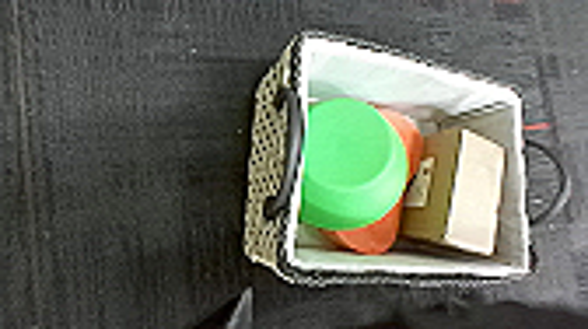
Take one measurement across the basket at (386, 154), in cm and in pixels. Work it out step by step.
True size ≈ 28.6 cm
Endpoints: (386, 47), (386, 281)
Size in the image = 281 − 47 = 234 px
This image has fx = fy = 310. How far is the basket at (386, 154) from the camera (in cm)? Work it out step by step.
Distance from the camera = focal length × true size ÷ size in the image = 310 × 28.6 ÷ 234 = 37.9 cm
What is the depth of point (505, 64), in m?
0.75
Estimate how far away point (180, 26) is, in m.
0.48
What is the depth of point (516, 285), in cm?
68.3
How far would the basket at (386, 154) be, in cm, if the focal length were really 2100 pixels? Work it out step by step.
Distance from the camera = focal length × true size ÷ size in the image = 2100 × 28.6 ÷ 234 = 256.7 cm
